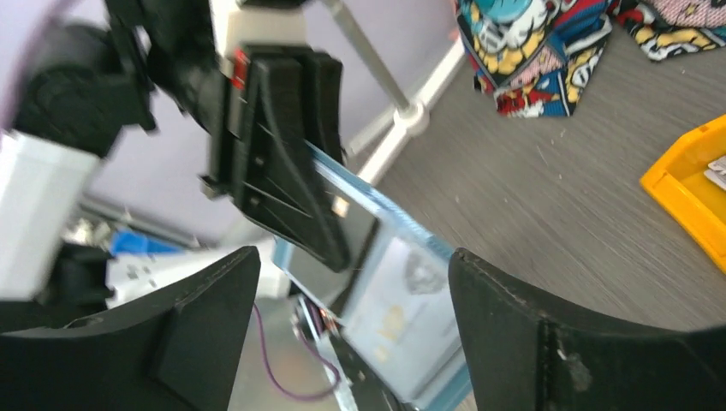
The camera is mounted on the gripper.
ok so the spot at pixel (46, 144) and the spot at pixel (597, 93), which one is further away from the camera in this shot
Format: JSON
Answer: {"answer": "spot at pixel (597, 93)"}
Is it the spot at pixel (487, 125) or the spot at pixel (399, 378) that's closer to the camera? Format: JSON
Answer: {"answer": "spot at pixel (399, 378)"}
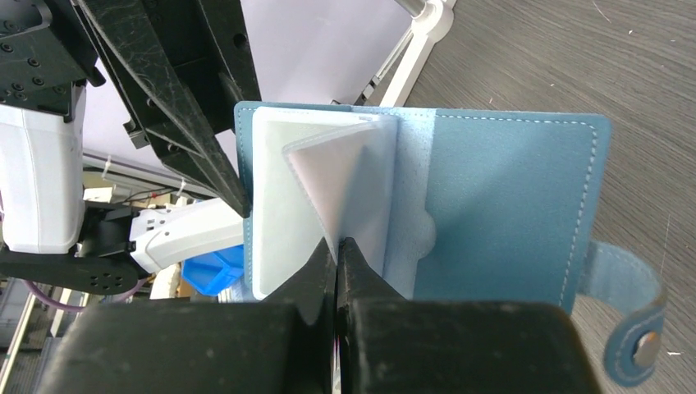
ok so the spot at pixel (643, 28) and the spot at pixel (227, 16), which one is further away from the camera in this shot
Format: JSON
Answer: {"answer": "spot at pixel (643, 28)"}
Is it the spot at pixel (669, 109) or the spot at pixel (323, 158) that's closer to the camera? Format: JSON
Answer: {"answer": "spot at pixel (323, 158)"}
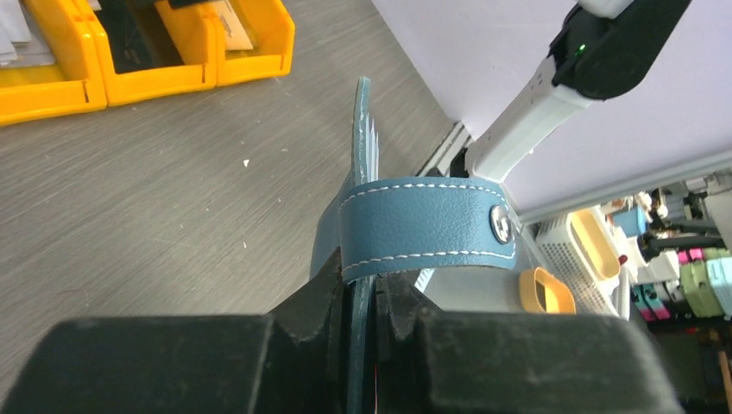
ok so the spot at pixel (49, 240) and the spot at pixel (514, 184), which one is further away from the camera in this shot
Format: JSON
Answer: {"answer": "spot at pixel (514, 184)"}
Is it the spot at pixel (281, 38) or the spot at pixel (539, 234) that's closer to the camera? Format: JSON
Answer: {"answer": "spot at pixel (281, 38)"}
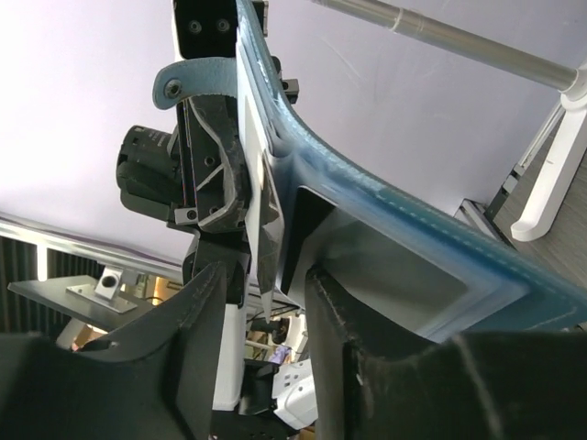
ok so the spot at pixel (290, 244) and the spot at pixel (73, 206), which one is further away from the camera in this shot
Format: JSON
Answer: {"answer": "spot at pixel (73, 206)"}
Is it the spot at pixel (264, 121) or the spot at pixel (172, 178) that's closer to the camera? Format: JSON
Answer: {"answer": "spot at pixel (264, 121)"}
